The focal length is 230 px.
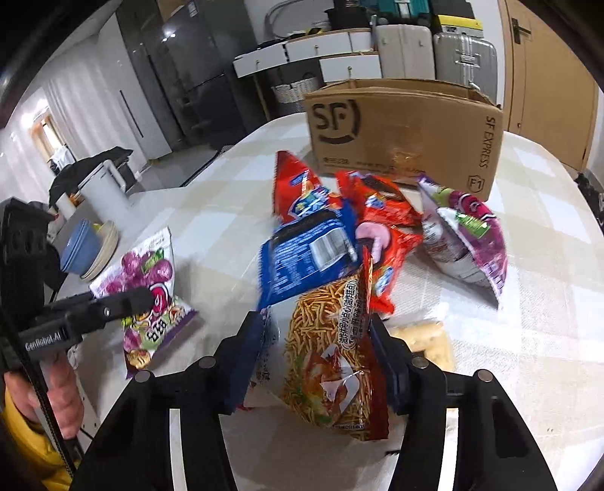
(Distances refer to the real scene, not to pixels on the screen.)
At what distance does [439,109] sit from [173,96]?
2.534 meters

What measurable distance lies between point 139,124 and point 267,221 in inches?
124.77

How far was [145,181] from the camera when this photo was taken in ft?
6.817

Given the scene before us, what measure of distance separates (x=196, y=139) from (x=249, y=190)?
7.496ft

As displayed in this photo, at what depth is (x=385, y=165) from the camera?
22.0cm

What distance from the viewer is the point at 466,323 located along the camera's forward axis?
119 millimetres

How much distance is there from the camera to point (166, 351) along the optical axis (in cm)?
18.0

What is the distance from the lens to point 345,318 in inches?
4.20

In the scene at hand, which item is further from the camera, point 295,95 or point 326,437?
point 295,95

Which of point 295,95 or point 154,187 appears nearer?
point 295,95

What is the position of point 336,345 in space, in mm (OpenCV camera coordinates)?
(11, 38, 101)

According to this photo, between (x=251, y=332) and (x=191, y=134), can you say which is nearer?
(x=251, y=332)

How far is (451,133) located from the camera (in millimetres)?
146

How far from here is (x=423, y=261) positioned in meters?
0.160

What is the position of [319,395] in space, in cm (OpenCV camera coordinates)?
(0.3, 6.2, 9.5)

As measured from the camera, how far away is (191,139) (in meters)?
1.960

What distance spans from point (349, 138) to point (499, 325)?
21.7 centimetres

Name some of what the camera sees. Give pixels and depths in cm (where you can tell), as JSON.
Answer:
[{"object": "orange noodle-stick snack bag", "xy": [332, 363], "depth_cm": 9.8}, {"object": "clear cracker pack", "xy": [423, 338]}, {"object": "blue bag", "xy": [313, 249]}, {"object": "open SF cardboard box", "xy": [404, 136], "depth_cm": 18.1}]
